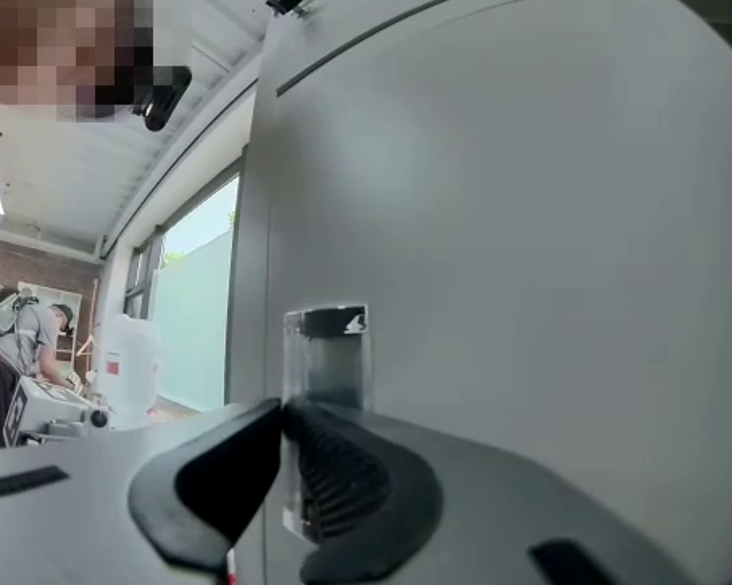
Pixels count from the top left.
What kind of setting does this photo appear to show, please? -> An indoor workshop-like room
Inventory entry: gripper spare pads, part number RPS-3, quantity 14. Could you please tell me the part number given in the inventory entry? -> RPS-3
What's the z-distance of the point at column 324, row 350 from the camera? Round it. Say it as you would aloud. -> Eleven centimetres.
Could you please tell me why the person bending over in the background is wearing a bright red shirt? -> The shirt of the person bending over is actually grey, not bright red.
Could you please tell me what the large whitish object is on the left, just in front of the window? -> A translucent plastic jug
